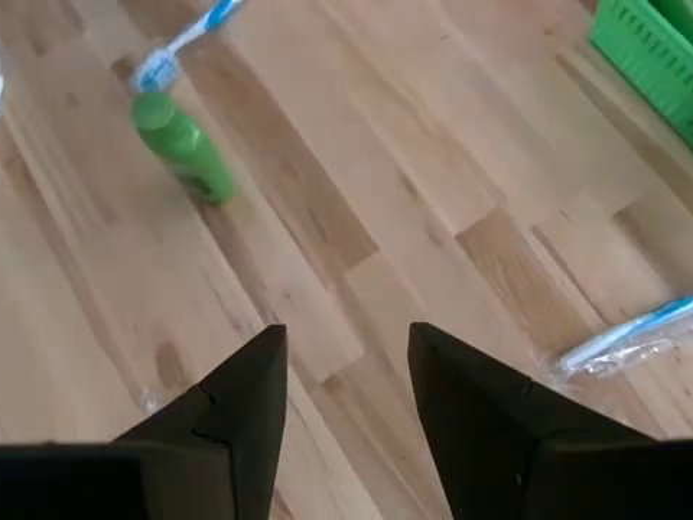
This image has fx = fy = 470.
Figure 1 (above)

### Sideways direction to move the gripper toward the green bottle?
Left

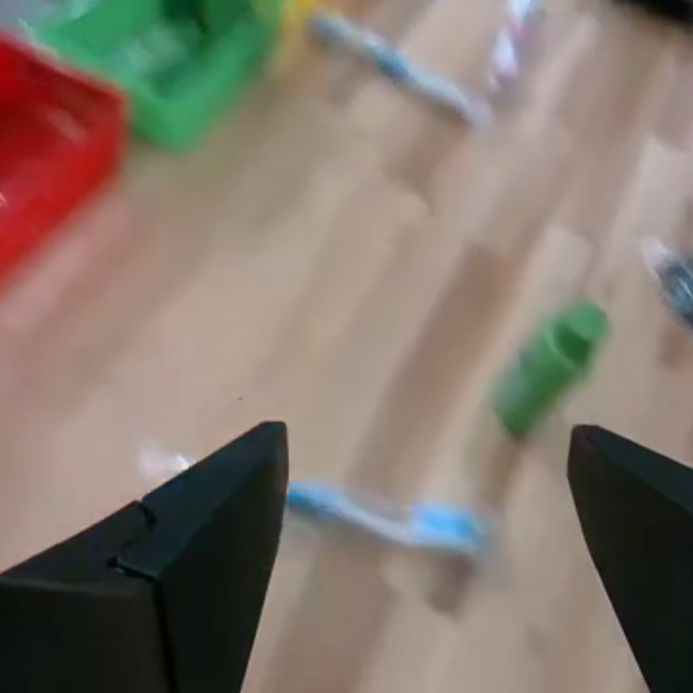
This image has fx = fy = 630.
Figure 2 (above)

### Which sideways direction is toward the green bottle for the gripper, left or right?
Right

